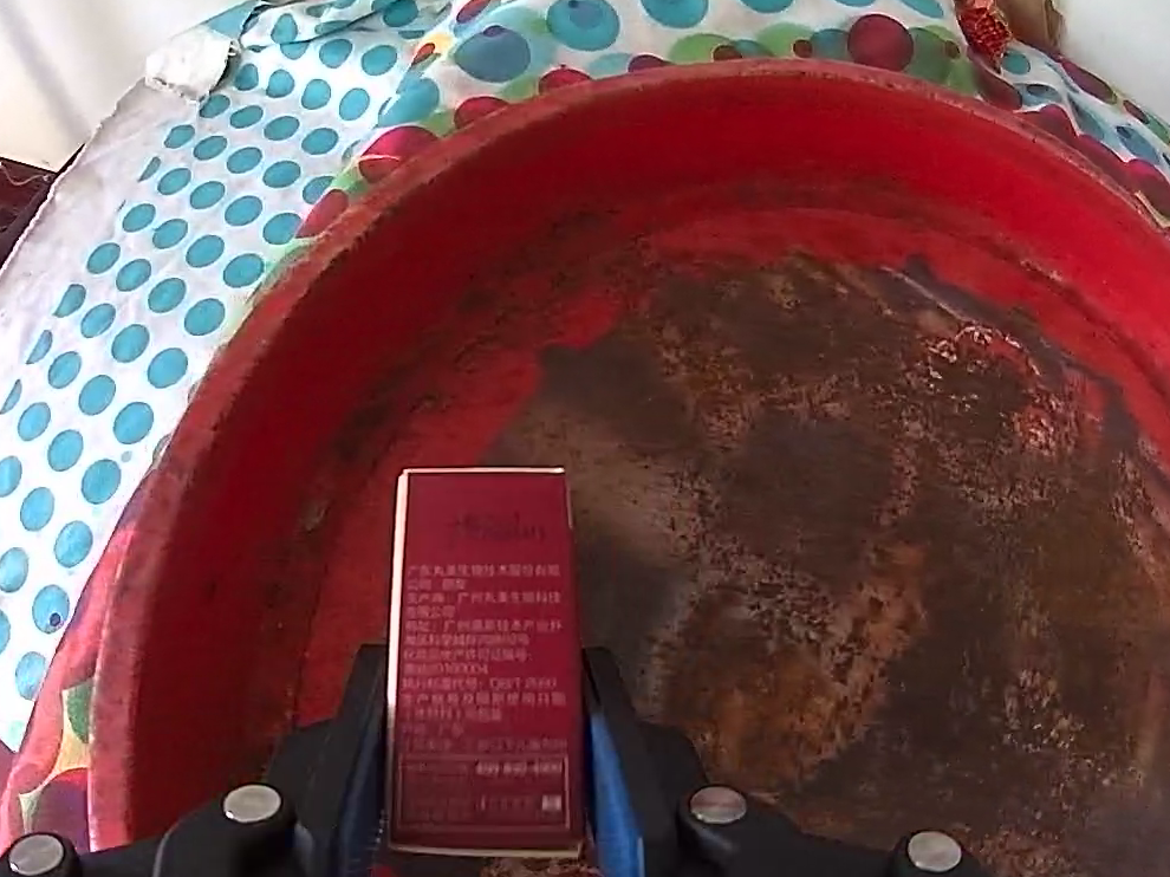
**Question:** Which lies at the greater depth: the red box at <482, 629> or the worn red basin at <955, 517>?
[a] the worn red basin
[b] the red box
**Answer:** a

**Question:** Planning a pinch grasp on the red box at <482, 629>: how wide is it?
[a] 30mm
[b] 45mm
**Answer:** a

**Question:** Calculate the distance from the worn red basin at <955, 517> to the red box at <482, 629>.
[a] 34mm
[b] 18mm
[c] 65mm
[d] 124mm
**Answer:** d

